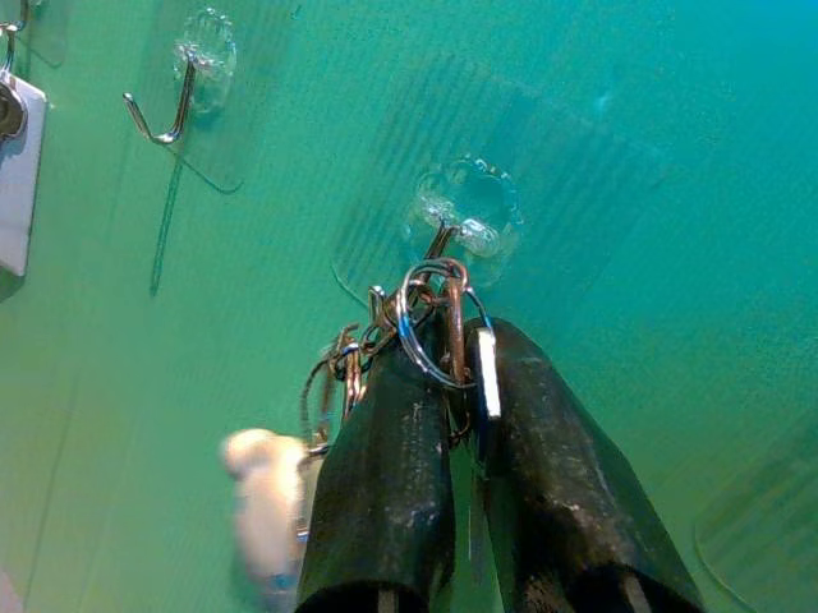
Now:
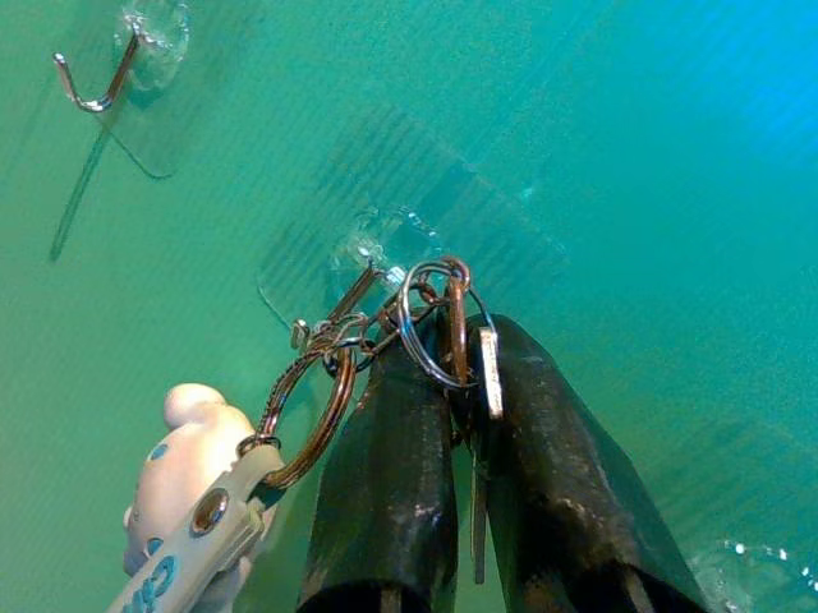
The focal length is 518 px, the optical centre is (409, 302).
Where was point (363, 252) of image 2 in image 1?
[433, 211]
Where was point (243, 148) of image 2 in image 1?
[300, 140]
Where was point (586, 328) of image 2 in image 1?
[703, 239]
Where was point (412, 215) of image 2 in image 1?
[478, 161]
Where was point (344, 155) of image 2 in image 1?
[397, 118]
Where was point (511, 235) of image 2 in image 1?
[593, 154]
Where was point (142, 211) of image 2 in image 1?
[220, 227]
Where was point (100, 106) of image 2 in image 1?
[170, 137]
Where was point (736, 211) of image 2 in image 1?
out of view
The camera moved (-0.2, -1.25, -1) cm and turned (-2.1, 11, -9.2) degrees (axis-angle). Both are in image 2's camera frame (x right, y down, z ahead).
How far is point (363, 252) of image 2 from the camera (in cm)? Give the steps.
Match in image 1: (433, 211)
Lens distortion: small
Without the rotation = (433, 211) rotated by (2.1, -11, 9.2) degrees = (349, 188)
Disparity in y = 188 - 252 = -64 px
Pixels from centre = 188 - 302 = -114 px
Depth = (focal length · move down - pixels from centre · move ahead) / disparity = (518 · (-1.25) - (-114) · (-1)) / (-64) = (-647.5 - 114) / (-64) = -761.5 / (-64) = 11.9 cm
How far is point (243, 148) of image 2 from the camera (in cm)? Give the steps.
Match in image 1: (300, 140)
Lens distortion: small
Without the rotation = (300, 140) rotated by (2.1, -11, 9.2) degrees = (220, 84)
Disparity in y = 84 - 148 = -64 px
Pixels from centre = 84 - 302 = -218 px
Depth = (focal length · move down - pixels from centre · move ahead) / disparity = (518 · (-1.25) - (-218) · (-1)) / (-64) = (-647.5 - 218) / (-64) = -865.5 / (-64) = 13.5 cm
